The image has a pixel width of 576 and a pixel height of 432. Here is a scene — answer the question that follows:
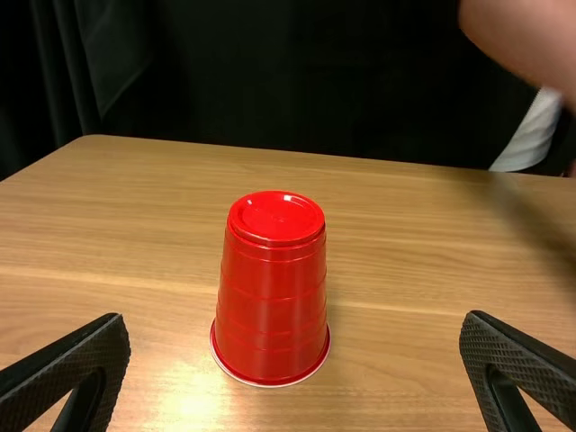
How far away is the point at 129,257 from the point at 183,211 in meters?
0.097

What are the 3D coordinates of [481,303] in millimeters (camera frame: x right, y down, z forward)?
(180, 84, 329)

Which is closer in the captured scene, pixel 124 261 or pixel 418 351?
pixel 418 351

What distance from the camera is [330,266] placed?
36.1 centimetres

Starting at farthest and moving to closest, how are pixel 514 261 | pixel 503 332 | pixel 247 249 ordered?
pixel 514 261
pixel 247 249
pixel 503 332

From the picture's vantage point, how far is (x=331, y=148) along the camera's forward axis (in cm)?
67.4

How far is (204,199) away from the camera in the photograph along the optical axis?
460 mm

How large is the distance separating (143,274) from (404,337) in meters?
0.241

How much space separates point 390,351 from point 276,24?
0.529m

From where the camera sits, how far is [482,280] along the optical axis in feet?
1.174

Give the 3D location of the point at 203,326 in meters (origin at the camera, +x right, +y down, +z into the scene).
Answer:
(-0.071, 0.091, 0.286)

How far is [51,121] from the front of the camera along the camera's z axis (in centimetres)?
67.8

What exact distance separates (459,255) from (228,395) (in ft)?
0.947

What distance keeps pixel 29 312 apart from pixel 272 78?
0.500 meters

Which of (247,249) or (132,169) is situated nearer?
(247,249)

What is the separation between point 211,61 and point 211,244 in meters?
0.389

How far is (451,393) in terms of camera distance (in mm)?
249

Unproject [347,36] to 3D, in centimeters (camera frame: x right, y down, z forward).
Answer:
(9.4, -29.4, 57.7)

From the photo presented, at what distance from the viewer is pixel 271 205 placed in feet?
0.766

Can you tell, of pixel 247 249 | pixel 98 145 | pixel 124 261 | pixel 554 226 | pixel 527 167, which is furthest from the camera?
pixel 527 167

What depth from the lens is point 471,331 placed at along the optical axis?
0.078 metres

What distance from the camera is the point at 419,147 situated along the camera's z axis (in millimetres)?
654

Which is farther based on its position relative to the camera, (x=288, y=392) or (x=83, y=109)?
(x=83, y=109)
